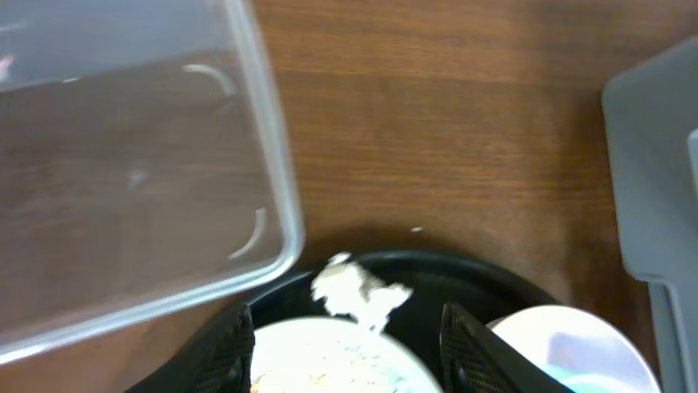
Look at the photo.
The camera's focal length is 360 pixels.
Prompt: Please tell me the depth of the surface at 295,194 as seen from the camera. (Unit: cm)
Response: 25.7 cm

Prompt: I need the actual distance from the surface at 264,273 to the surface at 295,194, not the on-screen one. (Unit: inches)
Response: 2.3 in

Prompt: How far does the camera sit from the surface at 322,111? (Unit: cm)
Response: 27.1 cm

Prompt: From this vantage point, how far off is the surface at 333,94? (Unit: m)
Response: 0.274 m

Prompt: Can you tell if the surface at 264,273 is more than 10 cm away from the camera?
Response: yep

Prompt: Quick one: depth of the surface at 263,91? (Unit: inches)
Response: 10.5 in

